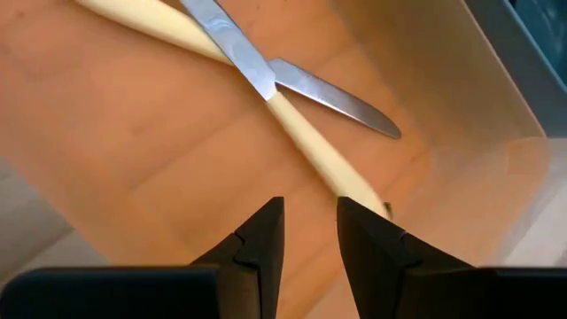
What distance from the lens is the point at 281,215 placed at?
3.46 inches

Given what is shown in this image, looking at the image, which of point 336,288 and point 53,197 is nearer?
point 53,197

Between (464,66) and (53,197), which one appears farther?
(464,66)

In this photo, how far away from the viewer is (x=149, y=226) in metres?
0.146

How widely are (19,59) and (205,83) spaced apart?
0.277ft

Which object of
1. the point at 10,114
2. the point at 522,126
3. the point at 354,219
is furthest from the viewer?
the point at 522,126

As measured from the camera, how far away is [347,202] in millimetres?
97

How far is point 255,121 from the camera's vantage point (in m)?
0.168

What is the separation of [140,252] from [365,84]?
0.554 feet

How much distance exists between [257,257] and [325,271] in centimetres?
12.8

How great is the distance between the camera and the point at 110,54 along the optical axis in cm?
14.5

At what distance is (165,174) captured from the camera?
0.150 m

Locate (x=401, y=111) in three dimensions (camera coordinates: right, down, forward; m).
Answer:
(0.082, -0.036, 0.203)

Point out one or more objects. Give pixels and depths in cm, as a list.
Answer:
- orange tray (134, 143): 14.6 cm

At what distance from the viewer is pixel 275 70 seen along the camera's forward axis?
0.553ft

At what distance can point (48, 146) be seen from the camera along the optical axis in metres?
0.134

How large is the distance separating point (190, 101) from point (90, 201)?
0.070 m

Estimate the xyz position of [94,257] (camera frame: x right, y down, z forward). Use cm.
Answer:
(-9.3, 4.6, 13.8)
